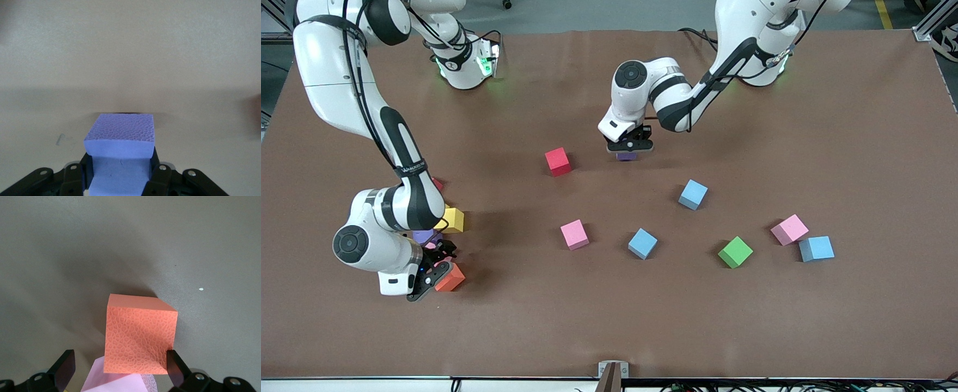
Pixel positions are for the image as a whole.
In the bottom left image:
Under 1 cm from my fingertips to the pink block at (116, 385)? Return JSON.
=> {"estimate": false}
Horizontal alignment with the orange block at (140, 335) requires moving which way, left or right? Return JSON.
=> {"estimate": "right"}
